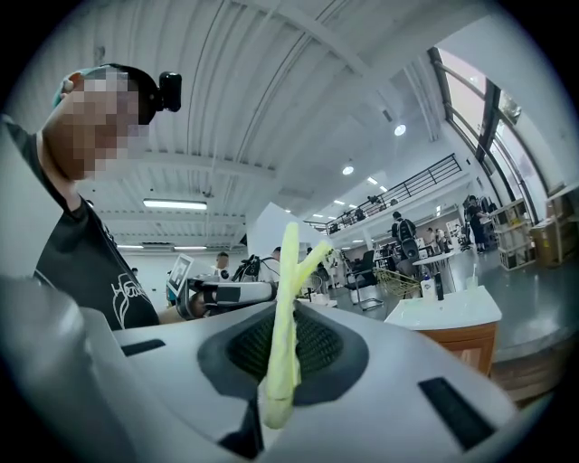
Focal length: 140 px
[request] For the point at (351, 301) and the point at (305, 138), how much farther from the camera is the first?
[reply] approx. 1.09 meters
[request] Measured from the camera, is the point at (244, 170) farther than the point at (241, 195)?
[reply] no
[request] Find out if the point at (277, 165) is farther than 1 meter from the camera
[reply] yes
